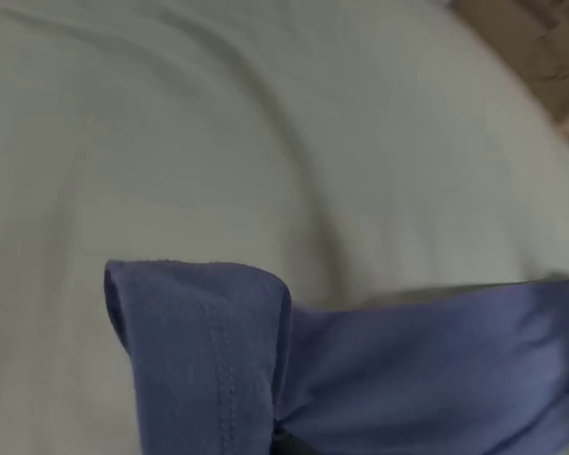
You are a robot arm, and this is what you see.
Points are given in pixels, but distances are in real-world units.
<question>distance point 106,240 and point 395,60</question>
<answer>43.9 cm</answer>
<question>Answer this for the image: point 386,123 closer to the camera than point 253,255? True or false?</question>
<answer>false</answer>
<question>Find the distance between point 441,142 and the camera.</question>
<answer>33.3 cm</answer>
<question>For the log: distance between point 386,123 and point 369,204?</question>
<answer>11.7 cm</answer>
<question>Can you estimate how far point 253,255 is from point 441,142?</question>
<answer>26.4 cm</answer>
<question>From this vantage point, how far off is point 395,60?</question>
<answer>41.2 cm</answer>
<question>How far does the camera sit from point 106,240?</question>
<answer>18.9 cm</answer>
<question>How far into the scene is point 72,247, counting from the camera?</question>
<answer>18.2 cm</answer>
